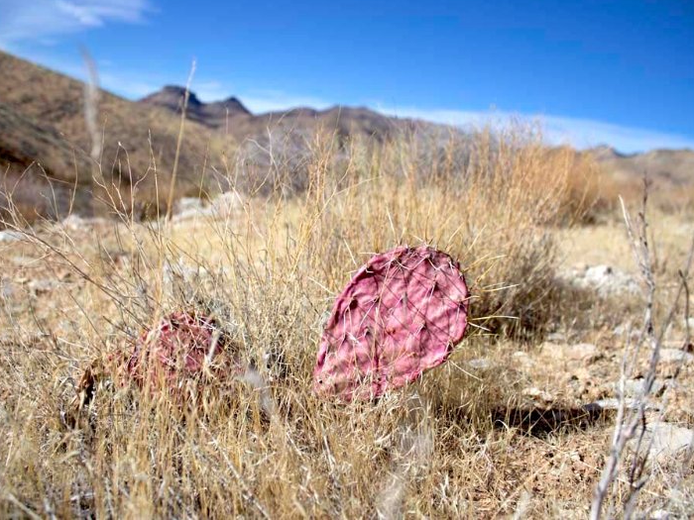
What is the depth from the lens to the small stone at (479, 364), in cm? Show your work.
Opposite edges: (467, 364), (493, 364)
Real size across the line of sight: about 12.6 cm
Size in pixels = 493 - 467 = 26 px
Focal length: about 500 px
Depth = focal length * real size / size in pixels = 500 * 12.6 / 26 = 242.3 cm
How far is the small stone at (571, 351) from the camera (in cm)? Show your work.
Opposite edges: (541, 351), (600, 352)
Real size across the line of sight: about 33.4 cm
Size in pixels = sqrt((600 - 541)^2 + (352 - 351)^2) = 59 px
Depth = focal length * real size / size in pixels = 500 * 33.4 / 59 = 283.1 cm
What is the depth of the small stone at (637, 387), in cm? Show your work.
Opposite edges: (617, 388), (665, 385)
Real size across the line of sight: about 23.0 cm
Size in pixels = sqrt((665 - 617)^2 + (388 - 385)^2) = 48 px
Depth = focal length * real size / size in pixels = 500 * 23.0 / 48 = 239.6 cm
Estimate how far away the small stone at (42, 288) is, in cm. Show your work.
Opposite edges: (27, 286), (57, 285)
Real size across the line of sight: about 22.2 cm
Size in pixels = sqrt((57 - 27)^2 + (286 - 285)^2) = 30 px
Depth = focal length * real size / size in pixels = 500 * 22.2 / 30 = 370.0 cm
